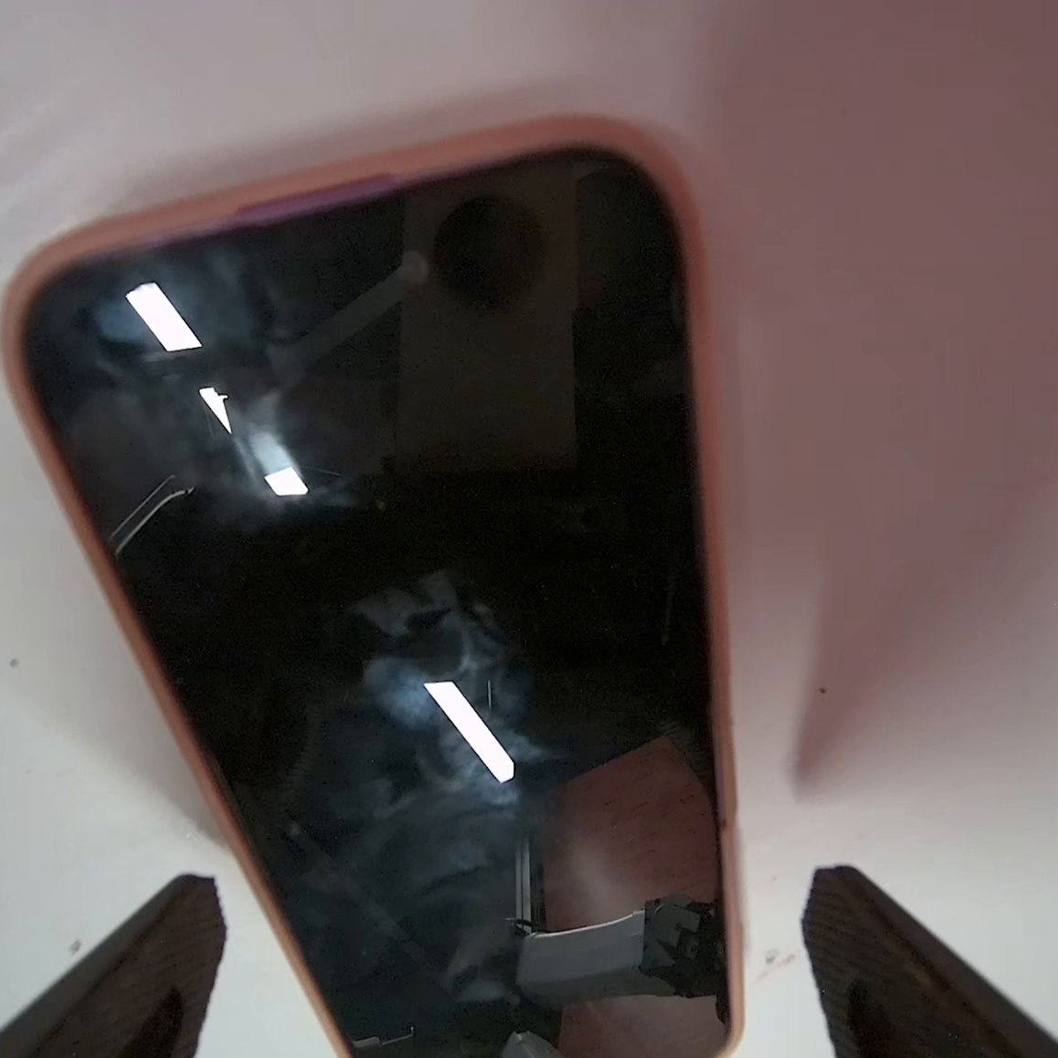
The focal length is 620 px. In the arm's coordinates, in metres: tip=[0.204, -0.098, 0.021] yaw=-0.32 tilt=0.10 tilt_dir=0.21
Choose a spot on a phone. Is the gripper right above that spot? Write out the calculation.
Phone: at (365, 381)
Where the gripper would land: (511, 845)
Error right in the picture ≈ -0.017 m
Error up in the picture ≈ 0.072 m
Picture right, in the arm's axes = (cos(yaw), sin(yaw)) = (cos(-0.32), sin(-0.32)) = (0.949, -0.315)
Picture up, in the arm's axes = (-sin(yaw), cos(yaw)) = (0.315, 0.949)
Move = error right × picture right + error up × picture up = -0.017 × (0.949, -0.315) + 0.072 × (0.315, 0.949) = (0.007, 0.074) m
Goal = tip + move = (0.204, -0.098) + (0.007, 0.074) = (0.211, -0.024) m
Distance to move = √(0.007² + 0.074²) = 0.074 m
Lined up (within 0.02 m)? 0.074 ≥ 0.02, so no
